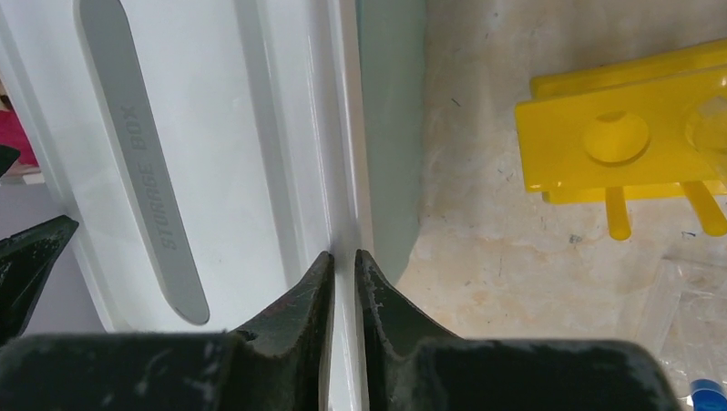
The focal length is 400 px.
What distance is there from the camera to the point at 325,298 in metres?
0.109

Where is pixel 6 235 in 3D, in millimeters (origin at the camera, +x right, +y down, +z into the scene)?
(-503, 42, 541)

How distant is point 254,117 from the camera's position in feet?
0.467

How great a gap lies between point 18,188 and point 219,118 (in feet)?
1.941

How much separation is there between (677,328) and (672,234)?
65 millimetres

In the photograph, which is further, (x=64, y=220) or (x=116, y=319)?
(x=116, y=319)

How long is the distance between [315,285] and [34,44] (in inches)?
7.86

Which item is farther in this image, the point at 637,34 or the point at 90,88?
the point at 637,34

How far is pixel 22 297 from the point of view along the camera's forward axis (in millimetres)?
219

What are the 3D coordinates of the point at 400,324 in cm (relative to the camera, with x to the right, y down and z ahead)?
(0.7, 2.4, 8.0)

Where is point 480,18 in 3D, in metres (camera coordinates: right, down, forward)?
(0.070, -0.112, 0.236)

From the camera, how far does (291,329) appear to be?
77mm

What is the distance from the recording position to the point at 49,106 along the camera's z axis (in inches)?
7.99

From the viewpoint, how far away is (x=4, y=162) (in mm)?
245

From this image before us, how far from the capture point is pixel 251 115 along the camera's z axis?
0.467ft

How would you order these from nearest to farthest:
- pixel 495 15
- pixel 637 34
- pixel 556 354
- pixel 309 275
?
pixel 556 354 → pixel 309 275 → pixel 637 34 → pixel 495 15

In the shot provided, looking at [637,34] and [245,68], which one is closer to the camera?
[245,68]

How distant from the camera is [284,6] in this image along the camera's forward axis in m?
0.120

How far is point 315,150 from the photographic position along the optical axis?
13.5 cm

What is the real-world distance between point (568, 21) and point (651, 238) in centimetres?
13.7

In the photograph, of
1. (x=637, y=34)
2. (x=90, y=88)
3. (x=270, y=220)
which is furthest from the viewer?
(x=637, y=34)

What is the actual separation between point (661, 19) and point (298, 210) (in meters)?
0.206
